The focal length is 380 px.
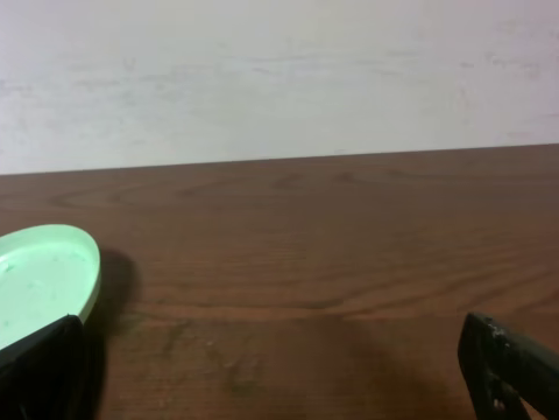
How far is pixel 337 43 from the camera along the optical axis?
0.54m

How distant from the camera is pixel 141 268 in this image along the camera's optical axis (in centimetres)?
39.2

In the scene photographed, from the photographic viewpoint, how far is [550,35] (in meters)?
0.54

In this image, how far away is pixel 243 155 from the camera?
0.62 m

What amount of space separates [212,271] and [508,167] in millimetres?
450

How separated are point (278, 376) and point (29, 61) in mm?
562

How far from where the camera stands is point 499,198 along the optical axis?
480mm

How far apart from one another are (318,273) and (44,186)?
1.532 ft

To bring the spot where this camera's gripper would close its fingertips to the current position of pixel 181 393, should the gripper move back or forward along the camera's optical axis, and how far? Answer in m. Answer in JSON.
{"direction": "forward", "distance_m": 0.172}

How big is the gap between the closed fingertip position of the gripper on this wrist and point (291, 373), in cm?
20.2

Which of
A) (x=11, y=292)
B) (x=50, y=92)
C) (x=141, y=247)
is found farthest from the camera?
(x=50, y=92)

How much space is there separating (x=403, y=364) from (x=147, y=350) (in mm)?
199

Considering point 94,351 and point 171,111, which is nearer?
point 94,351

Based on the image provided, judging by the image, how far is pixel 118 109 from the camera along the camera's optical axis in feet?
1.88

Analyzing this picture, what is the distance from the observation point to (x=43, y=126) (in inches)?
23.00

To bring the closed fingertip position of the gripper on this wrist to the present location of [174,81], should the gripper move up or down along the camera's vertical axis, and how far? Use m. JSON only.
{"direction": "up", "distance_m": 0.226}

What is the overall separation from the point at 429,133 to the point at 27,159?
0.66m

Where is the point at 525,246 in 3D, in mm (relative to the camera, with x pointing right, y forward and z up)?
(252, 394, -38)

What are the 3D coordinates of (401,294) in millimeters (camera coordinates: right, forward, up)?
(109, 343, -76)

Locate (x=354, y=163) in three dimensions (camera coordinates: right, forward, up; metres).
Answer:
(0.115, 0.589, 0.071)

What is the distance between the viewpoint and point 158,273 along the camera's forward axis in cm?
38.4

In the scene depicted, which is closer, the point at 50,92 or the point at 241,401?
the point at 241,401

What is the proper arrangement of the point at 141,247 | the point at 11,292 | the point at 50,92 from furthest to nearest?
the point at 50,92 > the point at 141,247 > the point at 11,292

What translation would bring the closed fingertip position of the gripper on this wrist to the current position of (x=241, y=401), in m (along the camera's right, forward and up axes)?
(-0.023, 0.165, -0.098)

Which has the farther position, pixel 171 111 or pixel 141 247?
pixel 171 111

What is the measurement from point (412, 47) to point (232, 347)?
476 millimetres

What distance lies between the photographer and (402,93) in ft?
1.89
